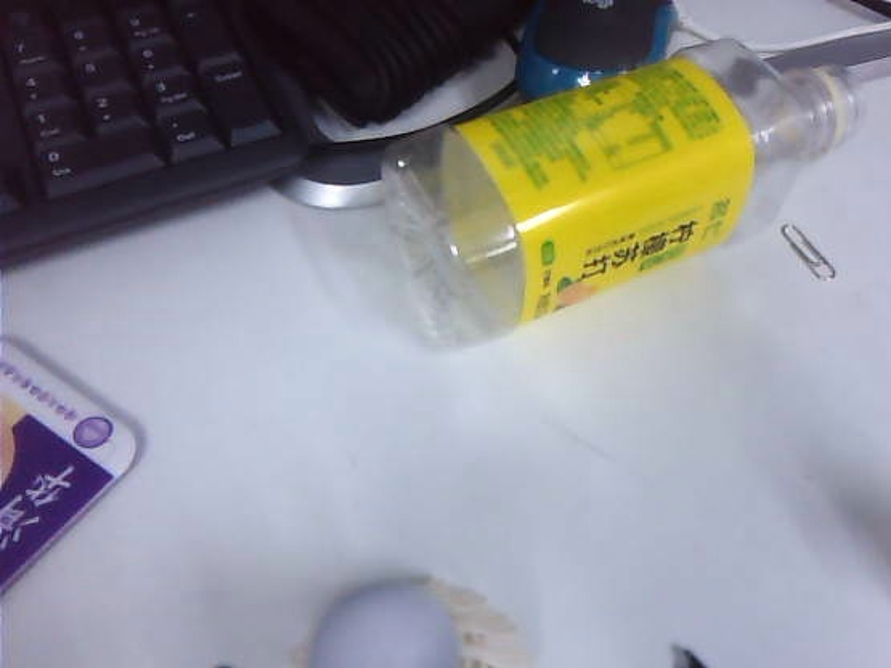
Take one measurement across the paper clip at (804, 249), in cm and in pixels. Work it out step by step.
Real span ~ 2.8 cm
Edges: (782, 225), (831, 278)
Span in the image = sqrt((831 - 782)**2 + (278 - 225)**2) = 72 px
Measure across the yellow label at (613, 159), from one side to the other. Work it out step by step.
Real span ~ 6.0 cm
Edges: (589, 88), (650, 269)
Span in the image = sqrt((650 - 589)**2 + (269 - 88)**2) = 191 px
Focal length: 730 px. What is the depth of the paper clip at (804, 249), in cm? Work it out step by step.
Distance = focal length * real span / span in the image = 730 * 2.8 / 72 = 28.4 cm
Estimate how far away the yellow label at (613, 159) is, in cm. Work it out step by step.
Distance = focal length * real span / span in the image = 730 * 6.0 / 191 = 22.9 cm
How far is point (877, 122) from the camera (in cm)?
31.9
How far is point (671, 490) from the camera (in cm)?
22.7
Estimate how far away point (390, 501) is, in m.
0.217
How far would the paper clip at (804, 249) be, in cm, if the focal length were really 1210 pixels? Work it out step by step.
Distance = focal length * real span / span in the image = 1210 * 2.8 / 72 = 47.1 cm
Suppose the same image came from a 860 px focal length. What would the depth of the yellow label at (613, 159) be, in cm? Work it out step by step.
Distance = focal length * real span / span in the image = 860 * 6.0 / 191 = 27.0 cm
